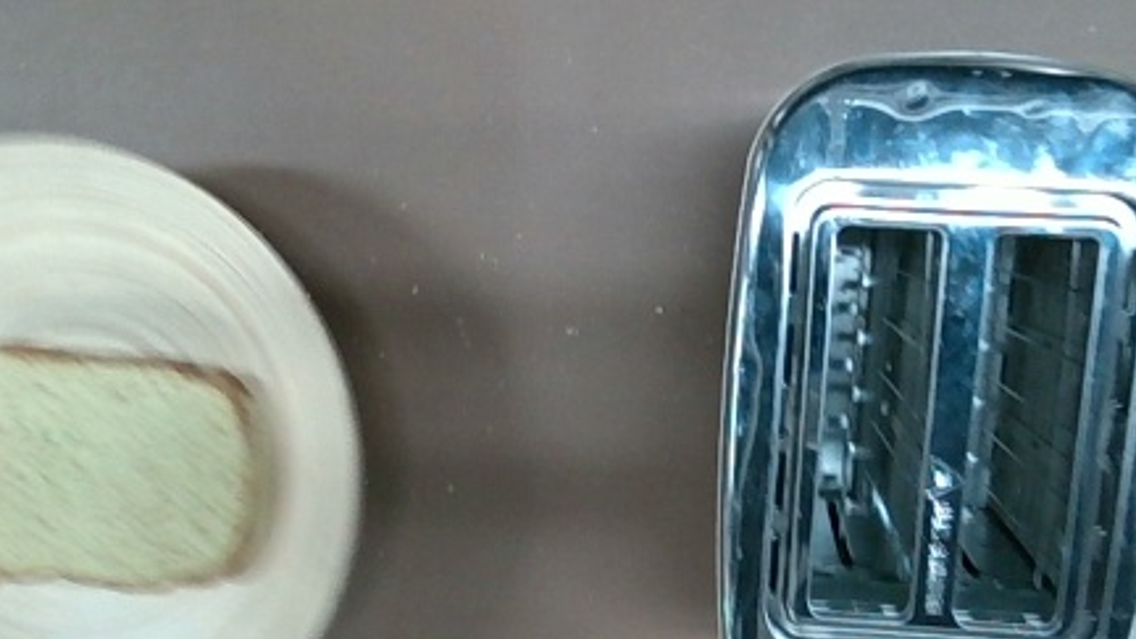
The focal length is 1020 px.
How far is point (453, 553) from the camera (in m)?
0.567
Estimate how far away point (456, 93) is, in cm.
52.5
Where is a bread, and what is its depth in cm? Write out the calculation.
Position in the image: (117, 464)
Edges: (112, 584), (121, 358)
Size in pixels = sqrt((121 - 112)^2 + (584 - 358)^2) = 226 px
Real size ≈ 11.3 cm
Distance from the camera = focal length * real size / size in pixels = 1020 * 11.3 / 226 = 51.0 cm
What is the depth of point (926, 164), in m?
0.333
